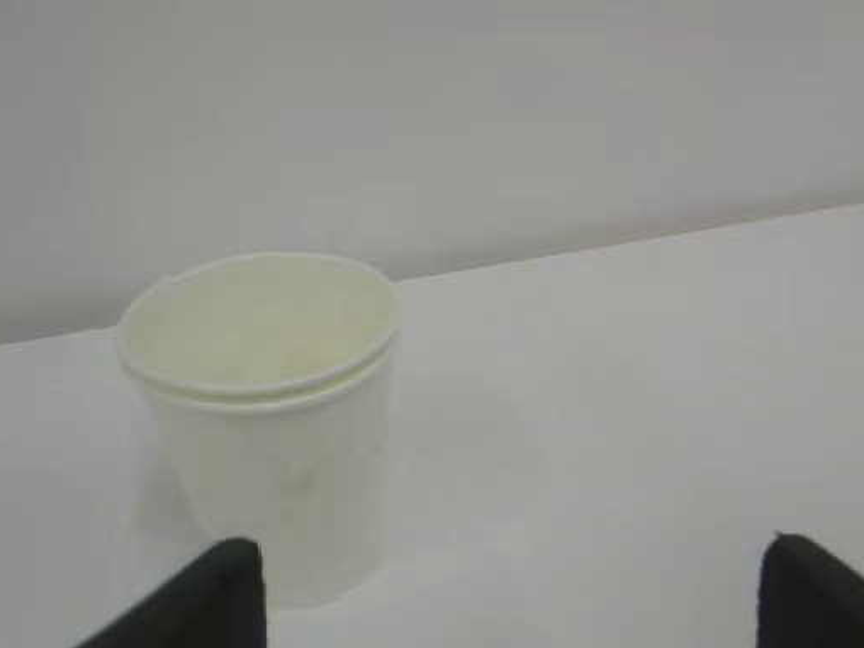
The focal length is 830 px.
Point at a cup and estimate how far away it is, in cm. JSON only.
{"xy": [269, 426], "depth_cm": 20.1}
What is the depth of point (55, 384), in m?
0.350
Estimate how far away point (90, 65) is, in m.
0.343
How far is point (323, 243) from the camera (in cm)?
42.7
